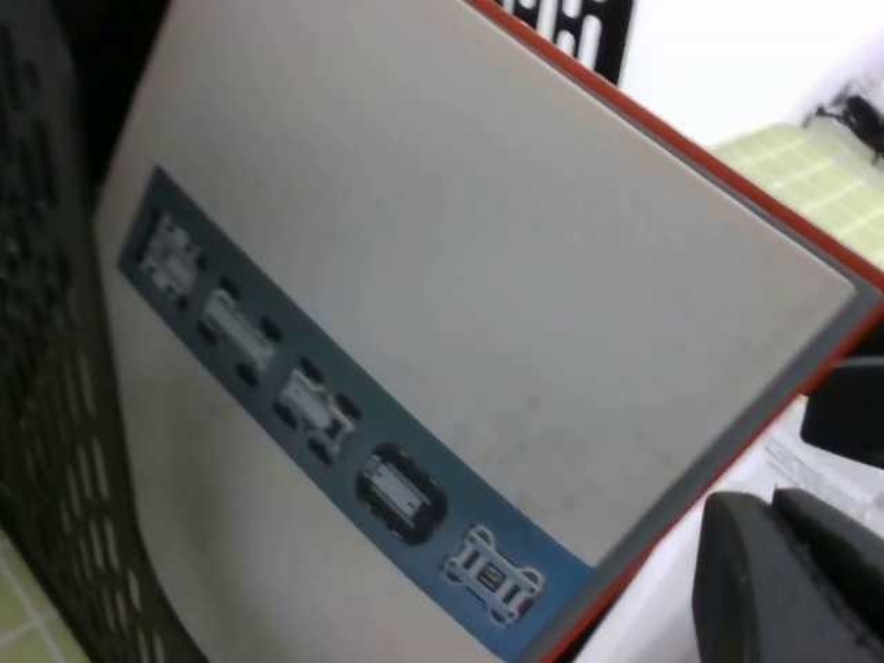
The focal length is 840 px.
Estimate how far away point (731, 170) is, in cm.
19.4
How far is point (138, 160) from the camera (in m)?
0.281
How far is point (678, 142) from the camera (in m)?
0.196
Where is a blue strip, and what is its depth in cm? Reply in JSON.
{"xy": [452, 497], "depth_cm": 23.6}
